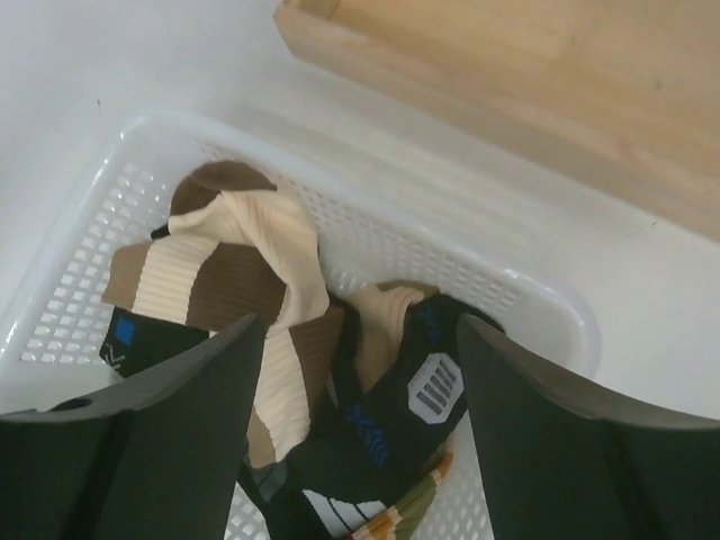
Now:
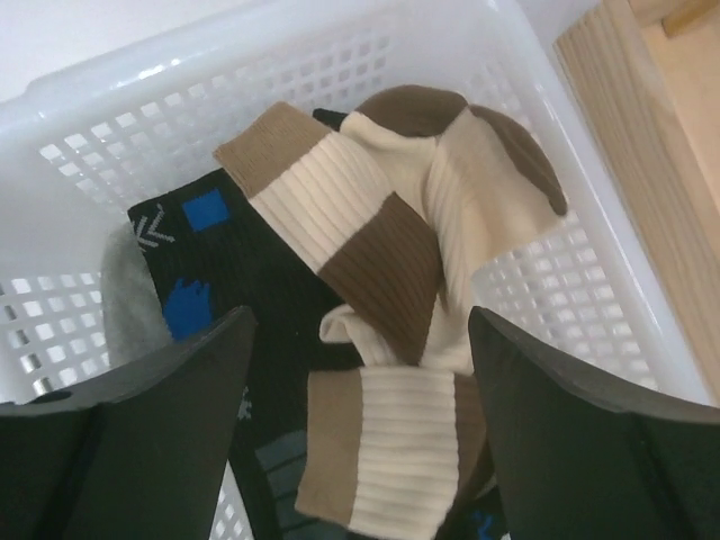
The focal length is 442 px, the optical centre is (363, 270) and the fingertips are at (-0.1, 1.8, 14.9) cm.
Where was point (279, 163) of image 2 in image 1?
[134, 280]
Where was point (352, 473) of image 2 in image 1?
[263, 427]
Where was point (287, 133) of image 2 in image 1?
[129, 262]
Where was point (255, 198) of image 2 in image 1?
[134, 307]
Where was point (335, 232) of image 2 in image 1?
[182, 294]
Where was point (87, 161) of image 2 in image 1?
[51, 348]
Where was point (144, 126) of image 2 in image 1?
[61, 313]
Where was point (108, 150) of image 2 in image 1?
[56, 336]
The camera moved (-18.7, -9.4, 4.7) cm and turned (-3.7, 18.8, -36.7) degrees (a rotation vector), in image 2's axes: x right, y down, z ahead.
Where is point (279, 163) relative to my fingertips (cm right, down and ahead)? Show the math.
In image 1: (134, 280)
Lens distortion: small
With the camera's turn undone = (134, 280) rotated by (3.7, -18.8, 36.7) degrees = (-25, 21)
Disparity in x = -25 - 279 = -304 px
Pixels from centre = -25 - 363 = -388 px
Depth = (focal length * move right - pixels from centre * move ahead) / disparity = (442 * (-18.7) - (-388) * 4.7) / (-304) = (-8265.4 - (-1823.6)) / (-304) = -6441.8 / (-304) = 21.2 cm
Right of the camera = (x - centre x) * depth / focal length = (279 - 363) * 21.2 / 442 = -4.0 cm
Down from the camera = (y - centre y) * depth / focal length = (163 - 270) * 21.2 / 442 = -5.1 cm
From the fingertips = (right, down, depth) - fingertips = (-4.0, -5.1, 21.2) - (-0.1, 1.8, 14.9) = (-3.9, -6.9, 6.3) cm
If I closed now, would that point be between the fingertips? no
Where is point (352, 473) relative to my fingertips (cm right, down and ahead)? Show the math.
In image 1: (263, 427)
Lens distortion: small
With the camera's turn undone = (263, 427) rotated by (3.7, -18.8, 36.7) degrees = (22, 267)
Disparity in x = 22 - 352 = -330 px
Pixels from centre = 22 - 363 = -341 px
Depth = (focal length * move right - pixels from centre * move ahead) / disparity = (442 * (-18.7) - (-341) * 4.7) / (-330) = (-8265.4 - (-1602.7)) / (-330) = -6662.7 / (-330) = 20.2 cm
Right of the camera = (x - centre x) * depth / focal length = (352 - 363) * 20.2 / 442 = -0.5 cm
Down from the camera = (y - centre y) * depth / focal length = (473 - 270) * 20.2 / 442 = 9.3 cm
From the fingertips = (right, down, depth) - fingertips = (-0.5, 9.3, 20.2) - (-0.1, 1.8, 14.9) = (-0.4, 7.5, 5.3) cm
If I closed now, would that point be between the fingertips? no
